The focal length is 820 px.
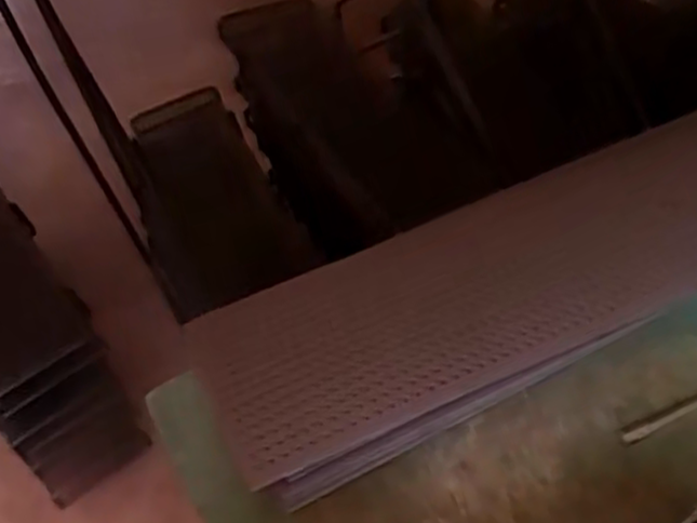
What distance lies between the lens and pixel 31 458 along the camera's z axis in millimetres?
1075

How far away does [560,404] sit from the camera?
51.8cm

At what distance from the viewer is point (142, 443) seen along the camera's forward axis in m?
1.124

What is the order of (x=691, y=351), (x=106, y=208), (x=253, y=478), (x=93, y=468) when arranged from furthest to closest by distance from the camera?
(x=106, y=208) > (x=93, y=468) > (x=691, y=351) > (x=253, y=478)

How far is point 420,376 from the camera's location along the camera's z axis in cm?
50.6

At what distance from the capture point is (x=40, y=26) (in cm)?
85.2

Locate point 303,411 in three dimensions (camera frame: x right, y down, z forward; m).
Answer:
(-0.028, 0.093, 0.504)

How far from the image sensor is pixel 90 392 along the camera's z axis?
3.423 ft

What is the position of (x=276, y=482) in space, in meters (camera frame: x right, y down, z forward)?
(-0.042, 0.129, 0.472)

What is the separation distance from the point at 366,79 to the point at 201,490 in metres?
0.904

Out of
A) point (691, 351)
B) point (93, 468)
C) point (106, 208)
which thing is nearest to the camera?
point (691, 351)

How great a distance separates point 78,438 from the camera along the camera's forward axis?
107.8 centimetres

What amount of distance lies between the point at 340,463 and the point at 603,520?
159 millimetres

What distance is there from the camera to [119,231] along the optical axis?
1.673 metres

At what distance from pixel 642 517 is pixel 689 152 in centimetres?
28.7

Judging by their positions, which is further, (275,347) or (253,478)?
(275,347)

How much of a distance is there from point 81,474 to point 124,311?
417mm

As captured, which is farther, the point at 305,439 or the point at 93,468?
the point at 93,468

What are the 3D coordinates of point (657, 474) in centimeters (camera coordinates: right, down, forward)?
(18.7, 12.9, 47.3)

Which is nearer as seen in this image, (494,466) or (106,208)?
(494,466)

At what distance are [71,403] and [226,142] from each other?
557 mm

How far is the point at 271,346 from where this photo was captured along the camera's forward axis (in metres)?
0.538

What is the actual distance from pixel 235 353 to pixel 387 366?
109mm
